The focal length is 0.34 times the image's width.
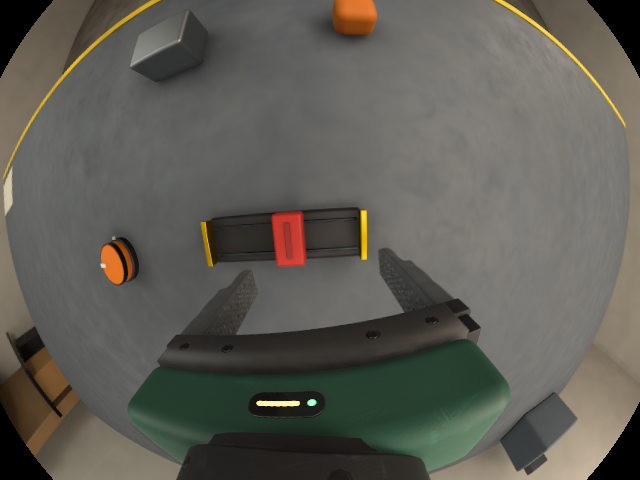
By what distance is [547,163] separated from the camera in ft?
0.64

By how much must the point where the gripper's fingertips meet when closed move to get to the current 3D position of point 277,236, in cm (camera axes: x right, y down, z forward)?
(-3.5, -3.1, 1.1)

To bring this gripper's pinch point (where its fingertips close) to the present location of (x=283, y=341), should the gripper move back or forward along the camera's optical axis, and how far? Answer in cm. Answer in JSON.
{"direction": "back", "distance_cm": 11.7}

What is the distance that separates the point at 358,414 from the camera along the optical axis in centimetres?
3.5

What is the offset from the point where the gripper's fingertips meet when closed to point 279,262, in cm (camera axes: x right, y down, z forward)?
(-3.4, -0.7, 1.7)

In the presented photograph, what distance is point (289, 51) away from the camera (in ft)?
0.57

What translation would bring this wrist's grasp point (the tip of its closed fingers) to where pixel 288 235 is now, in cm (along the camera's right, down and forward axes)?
(-2.5, -3.2, 0.9)

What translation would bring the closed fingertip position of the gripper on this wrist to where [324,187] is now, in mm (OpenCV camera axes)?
(8, -81, 30)

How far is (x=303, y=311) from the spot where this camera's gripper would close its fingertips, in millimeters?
86

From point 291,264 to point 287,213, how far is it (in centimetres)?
4.8

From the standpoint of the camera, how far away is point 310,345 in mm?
63

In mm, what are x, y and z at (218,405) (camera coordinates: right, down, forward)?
(-26, 43, 40)

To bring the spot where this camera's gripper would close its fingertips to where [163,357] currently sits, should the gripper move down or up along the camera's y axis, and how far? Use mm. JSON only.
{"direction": "down", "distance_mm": 17}

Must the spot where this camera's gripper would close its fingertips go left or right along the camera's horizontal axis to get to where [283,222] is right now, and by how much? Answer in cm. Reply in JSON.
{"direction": "left", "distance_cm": 2.9}

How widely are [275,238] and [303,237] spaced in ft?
0.09

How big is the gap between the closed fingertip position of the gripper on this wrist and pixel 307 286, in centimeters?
6.1

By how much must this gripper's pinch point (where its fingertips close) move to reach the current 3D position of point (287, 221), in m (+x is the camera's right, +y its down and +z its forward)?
(-0.025, -0.045, 0.008)

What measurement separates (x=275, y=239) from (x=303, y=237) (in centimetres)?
2.6

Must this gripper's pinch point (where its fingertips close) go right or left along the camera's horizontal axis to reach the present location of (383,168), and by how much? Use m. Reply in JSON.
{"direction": "right", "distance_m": 0.069}

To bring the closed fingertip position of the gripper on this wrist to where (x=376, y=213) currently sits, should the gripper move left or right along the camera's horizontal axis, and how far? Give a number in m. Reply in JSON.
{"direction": "right", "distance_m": 0.063}
